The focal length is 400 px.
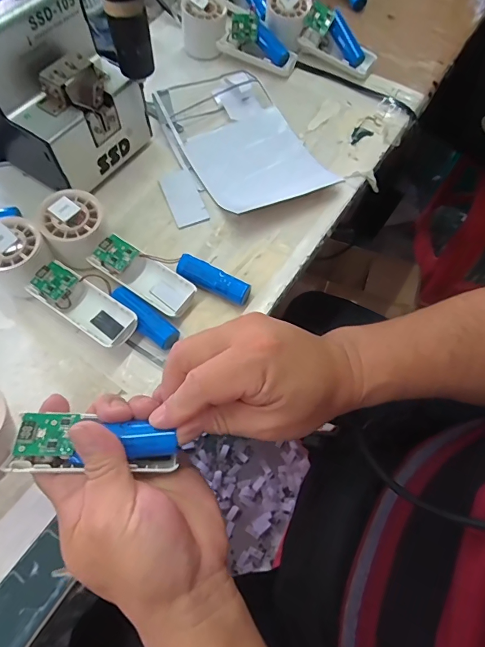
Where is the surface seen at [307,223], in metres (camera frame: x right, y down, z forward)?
(0.069, -0.106, 0.428)

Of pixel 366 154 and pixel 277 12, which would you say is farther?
pixel 277 12

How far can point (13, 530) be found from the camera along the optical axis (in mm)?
304

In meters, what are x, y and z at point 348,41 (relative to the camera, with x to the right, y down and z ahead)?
(0.136, -0.360, 0.517)

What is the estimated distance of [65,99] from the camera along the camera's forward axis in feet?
1.254

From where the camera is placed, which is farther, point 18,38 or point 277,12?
point 277,12

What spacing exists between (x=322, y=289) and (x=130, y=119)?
0.627 metres

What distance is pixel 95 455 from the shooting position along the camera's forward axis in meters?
0.231

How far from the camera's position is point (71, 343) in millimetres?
369

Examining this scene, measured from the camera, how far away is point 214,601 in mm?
227

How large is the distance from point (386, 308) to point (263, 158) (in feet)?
1.992

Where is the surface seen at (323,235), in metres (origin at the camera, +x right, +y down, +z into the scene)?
(0.085, -0.092, 0.420)

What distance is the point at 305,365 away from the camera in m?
0.232

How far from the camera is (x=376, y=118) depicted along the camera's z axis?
49.3 centimetres

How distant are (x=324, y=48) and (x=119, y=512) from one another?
0.593 metres

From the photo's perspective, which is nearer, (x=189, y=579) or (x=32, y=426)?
(x=189, y=579)

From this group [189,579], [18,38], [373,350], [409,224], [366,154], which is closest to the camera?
[189,579]

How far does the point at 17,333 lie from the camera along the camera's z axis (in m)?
0.373

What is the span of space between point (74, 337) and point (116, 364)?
49 millimetres

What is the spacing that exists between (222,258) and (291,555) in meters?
0.295

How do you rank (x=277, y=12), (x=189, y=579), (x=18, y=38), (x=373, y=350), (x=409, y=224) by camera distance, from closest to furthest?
1. (x=189, y=579)
2. (x=373, y=350)
3. (x=18, y=38)
4. (x=277, y=12)
5. (x=409, y=224)

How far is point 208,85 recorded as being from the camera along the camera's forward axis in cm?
51.0

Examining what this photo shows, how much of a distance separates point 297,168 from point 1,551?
0.446m
